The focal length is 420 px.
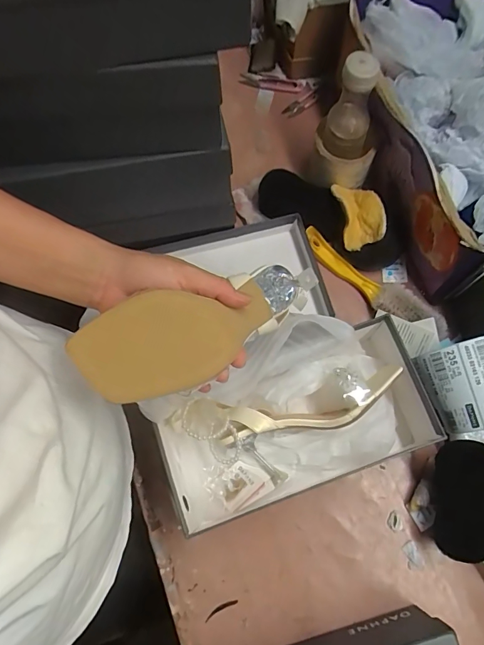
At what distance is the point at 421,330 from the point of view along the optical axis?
52.8 centimetres

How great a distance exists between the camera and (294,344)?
1.563 feet

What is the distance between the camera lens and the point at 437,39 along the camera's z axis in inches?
23.93

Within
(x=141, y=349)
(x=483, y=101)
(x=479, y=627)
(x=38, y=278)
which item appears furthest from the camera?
(x=483, y=101)

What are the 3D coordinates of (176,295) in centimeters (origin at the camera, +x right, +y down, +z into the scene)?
(-4.9, -1.9, 32.7)

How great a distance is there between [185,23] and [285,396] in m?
0.344

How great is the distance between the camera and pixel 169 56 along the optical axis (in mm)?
361

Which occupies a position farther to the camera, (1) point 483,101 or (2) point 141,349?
(1) point 483,101

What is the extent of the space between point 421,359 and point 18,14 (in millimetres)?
487

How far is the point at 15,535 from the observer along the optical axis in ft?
0.851

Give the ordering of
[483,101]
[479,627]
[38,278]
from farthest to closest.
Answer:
[483,101], [479,627], [38,278]

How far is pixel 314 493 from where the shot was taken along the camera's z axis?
0.496 meters

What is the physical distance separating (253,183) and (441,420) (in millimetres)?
426

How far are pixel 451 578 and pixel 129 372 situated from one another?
1.484 ft

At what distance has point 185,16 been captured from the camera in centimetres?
33.4

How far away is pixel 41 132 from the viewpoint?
0.405m

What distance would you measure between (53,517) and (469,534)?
1.471ft

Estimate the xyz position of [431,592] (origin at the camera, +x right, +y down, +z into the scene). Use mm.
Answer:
(225, 320, 454)

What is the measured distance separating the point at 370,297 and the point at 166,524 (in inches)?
15.85

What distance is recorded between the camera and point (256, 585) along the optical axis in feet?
1.527

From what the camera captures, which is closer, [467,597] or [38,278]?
[38,278]

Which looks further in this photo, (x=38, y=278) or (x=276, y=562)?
(x=276, y=562)

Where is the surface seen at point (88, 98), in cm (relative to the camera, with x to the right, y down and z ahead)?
(-12.6, -18.4, 37.9)
